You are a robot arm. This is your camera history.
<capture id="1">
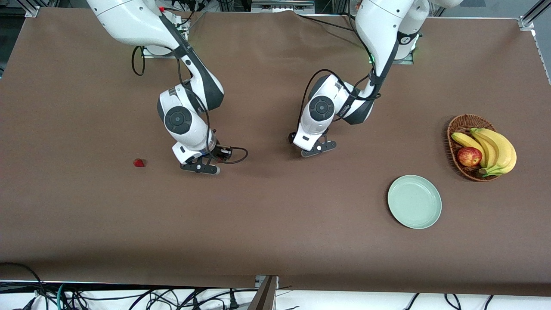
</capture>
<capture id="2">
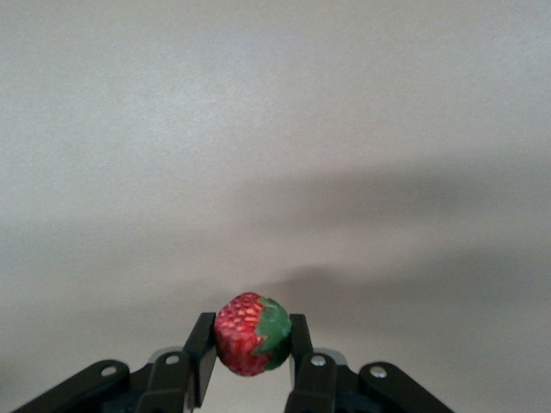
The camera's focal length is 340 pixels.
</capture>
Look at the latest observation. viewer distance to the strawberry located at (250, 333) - 132 mm
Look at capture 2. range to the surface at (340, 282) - 205 mm
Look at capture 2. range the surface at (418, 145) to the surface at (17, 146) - 238 mm
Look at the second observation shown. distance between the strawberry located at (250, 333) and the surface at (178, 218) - 99 mm
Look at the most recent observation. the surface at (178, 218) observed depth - 207 mm
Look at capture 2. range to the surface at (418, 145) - 188 mm
